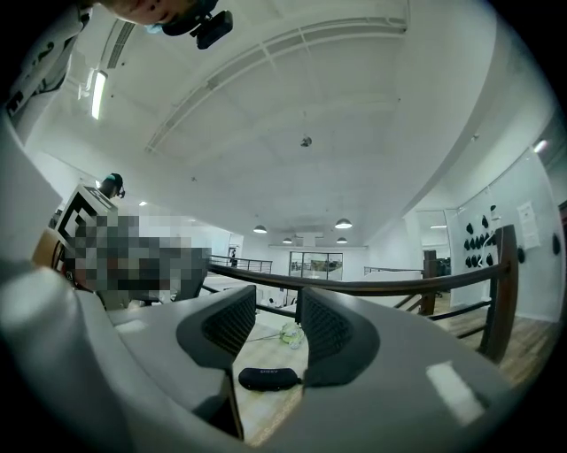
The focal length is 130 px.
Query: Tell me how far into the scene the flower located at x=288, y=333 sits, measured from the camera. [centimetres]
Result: ~47.4 centimetres
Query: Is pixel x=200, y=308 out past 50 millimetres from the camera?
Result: yes
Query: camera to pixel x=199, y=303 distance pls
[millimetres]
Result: ~66 millimetres
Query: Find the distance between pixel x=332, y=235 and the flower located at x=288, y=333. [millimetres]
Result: ~6044 millimetres
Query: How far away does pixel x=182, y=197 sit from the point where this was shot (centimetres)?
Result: ~370.2 centimetres
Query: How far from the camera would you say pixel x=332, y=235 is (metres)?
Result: ~6.034 metres
